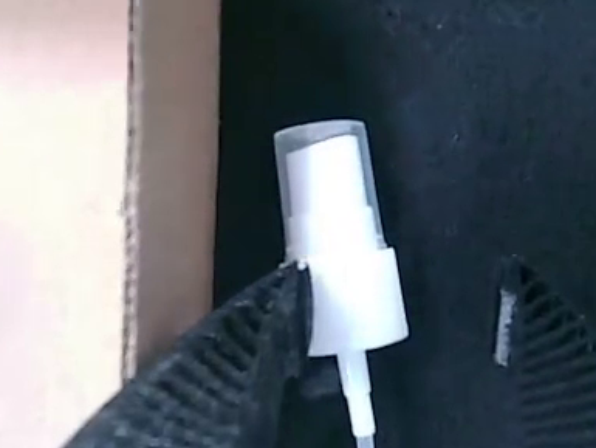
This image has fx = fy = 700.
From the viewpoint of this photo, the spot at (65, 118) is 14.4 cm away.
The spot at (341, 279) sits 12.5 cm from the camera.
Taking depth into account, the spot at (65, 118) and the spot at (544, 196) are 9.6 cm apart.
The spot at (353, 185) has a depth from the camera of 12.6 cm.
distance from the spot at (276, 82) to the spot at (246, 182) is roughly 2.1 cm
